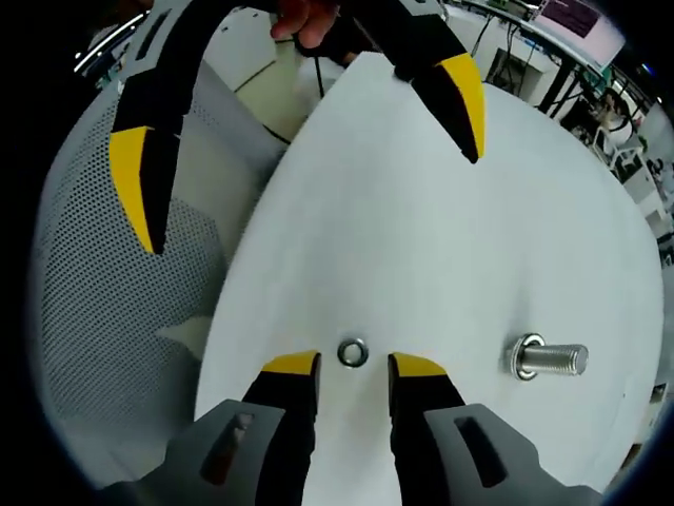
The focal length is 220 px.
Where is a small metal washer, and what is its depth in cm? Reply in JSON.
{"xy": [352, 342], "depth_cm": 13.0}
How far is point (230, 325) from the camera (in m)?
0.135
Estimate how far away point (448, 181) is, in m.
0.164
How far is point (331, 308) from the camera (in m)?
0.137
